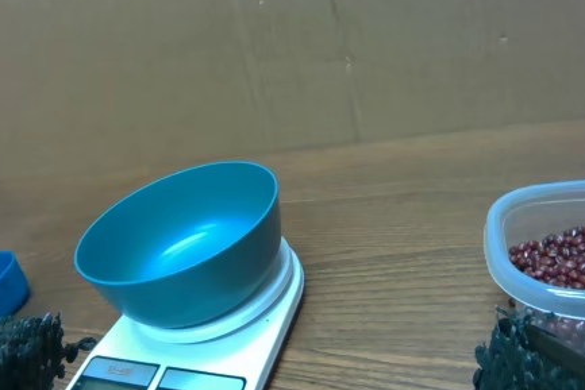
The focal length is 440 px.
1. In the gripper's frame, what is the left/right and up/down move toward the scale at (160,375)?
9 centimeters left, 19 centimeters down
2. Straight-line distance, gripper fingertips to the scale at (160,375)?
~26 centimeters
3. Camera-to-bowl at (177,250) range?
~42 centimeters
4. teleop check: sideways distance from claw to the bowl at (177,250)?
10 centimeters left
